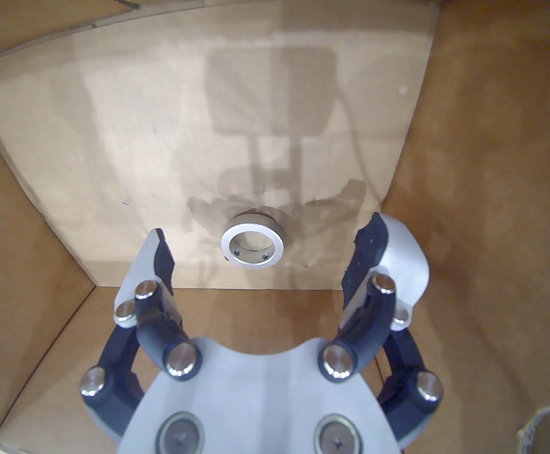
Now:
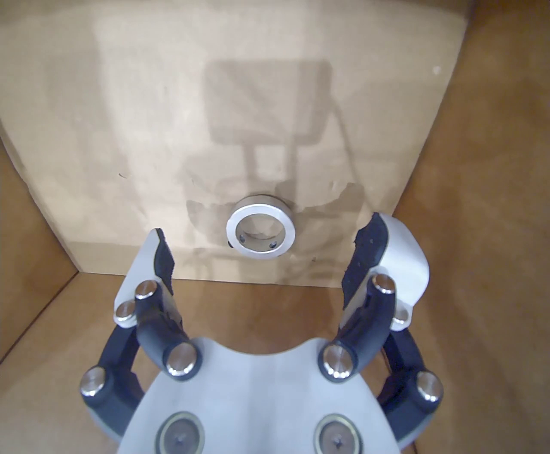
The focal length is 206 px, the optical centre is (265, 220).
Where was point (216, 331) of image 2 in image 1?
[220, 336]
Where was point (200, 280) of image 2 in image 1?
[202, 289]
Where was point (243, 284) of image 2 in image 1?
[244, 291]
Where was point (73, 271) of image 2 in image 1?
[90, 285]
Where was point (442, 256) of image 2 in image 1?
hidden
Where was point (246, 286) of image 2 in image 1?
[247, 292]
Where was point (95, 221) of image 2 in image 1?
[104, 240]
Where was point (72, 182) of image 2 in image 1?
[80, 209]
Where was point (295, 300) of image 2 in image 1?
[295, 303]
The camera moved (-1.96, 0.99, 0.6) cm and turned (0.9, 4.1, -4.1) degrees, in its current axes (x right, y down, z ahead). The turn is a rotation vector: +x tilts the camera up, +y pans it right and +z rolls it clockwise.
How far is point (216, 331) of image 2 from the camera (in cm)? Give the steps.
Match in image 1: (220, 336)
Lens distortion: small
Without the rotation = (220, 336) rotated by (-0.9, -4.1, 4.1) degrees = (195, 339)
Disparity in x = 195 - 216 = -21 px
Pixels from centre = 195 - 265 = -70 px
Depth = (focal length * move right - pixels from centre * move ahead) / disparity = (206 * (-1.96) - (-70) * 0.6) / (-21) = (-403.76 - (-42)) / (-21) = -361.76 / (-21) = 17.2 cm
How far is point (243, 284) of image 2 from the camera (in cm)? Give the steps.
Match in image 1: (244, 291)
Lens distortion: small
Without the rotation = (244, 291) rotated by (-0.9, -4.1, 4.1) degrees = (224, 293)
Disparity in x = 224 - 243 = -19 px
Pixels from centre = 224 - 265 = -41 px
Depth = (focal length * move right - pixels from centre * move ahead) / disparity = (206 * (-1.96) - (-41) * 0.6) / (-19) = (-403.76 - (-24.6)) / (-19) = -379.16 / (-19) = 20.0 cm
